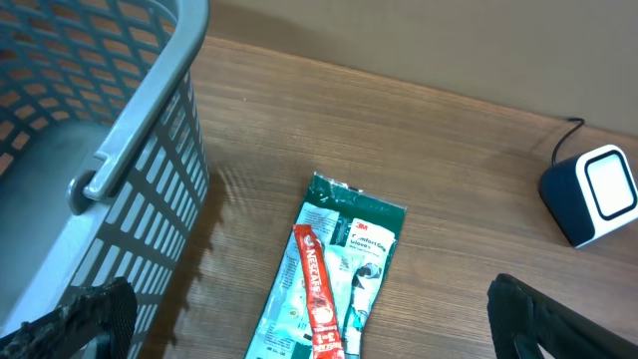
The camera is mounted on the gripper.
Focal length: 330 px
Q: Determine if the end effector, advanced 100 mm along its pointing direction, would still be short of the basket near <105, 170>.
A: no
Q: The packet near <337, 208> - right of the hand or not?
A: yes
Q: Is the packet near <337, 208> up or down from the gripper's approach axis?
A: down
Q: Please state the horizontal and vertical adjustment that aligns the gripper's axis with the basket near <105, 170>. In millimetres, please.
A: 100 mm to the left; 11 mm up
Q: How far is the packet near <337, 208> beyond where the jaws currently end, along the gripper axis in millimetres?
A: 306 mm
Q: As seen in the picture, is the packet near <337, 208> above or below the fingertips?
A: above
